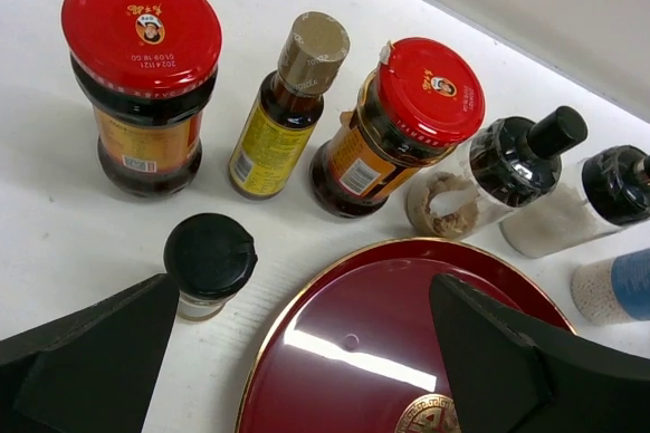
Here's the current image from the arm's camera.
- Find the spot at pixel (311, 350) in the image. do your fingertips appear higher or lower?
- higher
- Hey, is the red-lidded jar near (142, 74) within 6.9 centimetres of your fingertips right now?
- no
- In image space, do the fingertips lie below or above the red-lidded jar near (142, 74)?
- below
